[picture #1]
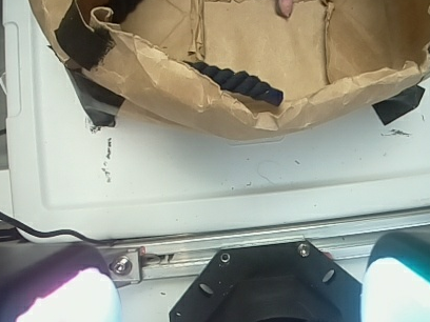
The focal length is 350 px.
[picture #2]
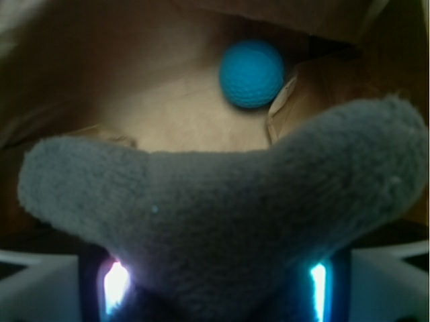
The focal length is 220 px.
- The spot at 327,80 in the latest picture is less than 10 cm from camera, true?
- No.
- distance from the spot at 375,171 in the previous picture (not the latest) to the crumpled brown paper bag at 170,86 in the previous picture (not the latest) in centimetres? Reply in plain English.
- Best guess: 19.7 cm.
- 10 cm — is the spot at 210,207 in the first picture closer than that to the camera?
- No.
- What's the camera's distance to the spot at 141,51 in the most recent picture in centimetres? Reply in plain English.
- That's 13.8 cm.
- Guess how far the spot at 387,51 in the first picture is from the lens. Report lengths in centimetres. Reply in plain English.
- It's about 27.5 cm away.
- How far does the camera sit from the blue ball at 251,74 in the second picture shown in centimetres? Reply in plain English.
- 12.8 cm.
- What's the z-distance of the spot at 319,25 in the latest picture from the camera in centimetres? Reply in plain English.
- The spot at 319,25 in the latest picture sits about 9.0 cm away.
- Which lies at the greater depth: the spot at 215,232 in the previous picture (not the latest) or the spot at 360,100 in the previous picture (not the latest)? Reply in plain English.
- It would be the spot at 215,232 in the previous picture (not the latest).
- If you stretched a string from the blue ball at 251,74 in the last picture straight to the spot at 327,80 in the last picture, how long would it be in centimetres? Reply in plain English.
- About 6.0 cm, straight-line.
